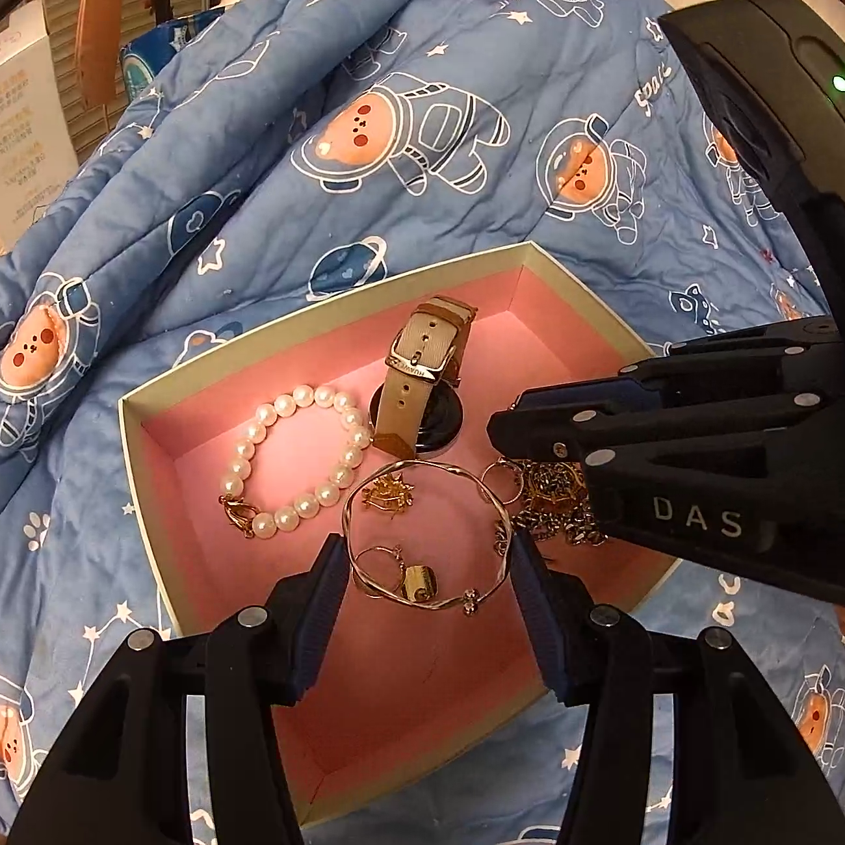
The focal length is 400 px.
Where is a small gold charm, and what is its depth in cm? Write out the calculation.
Location: (390, 494)
Opposite edges: (375, 480), (402, 511)
Size in the image = sqrt((402 - 375)**2 + (511 - 480)**2) = 41 px
True size ~ 1.6 cm
Depth = focal length * true size / size in the image = 400 * 1.6 / 41 = 15.6 cm
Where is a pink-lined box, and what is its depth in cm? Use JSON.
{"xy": [412, 688], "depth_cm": 12.2}
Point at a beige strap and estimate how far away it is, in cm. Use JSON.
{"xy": [426, 353], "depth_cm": 12.7}
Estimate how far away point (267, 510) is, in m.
0.147
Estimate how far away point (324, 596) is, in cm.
9.1
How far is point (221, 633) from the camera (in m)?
0.068
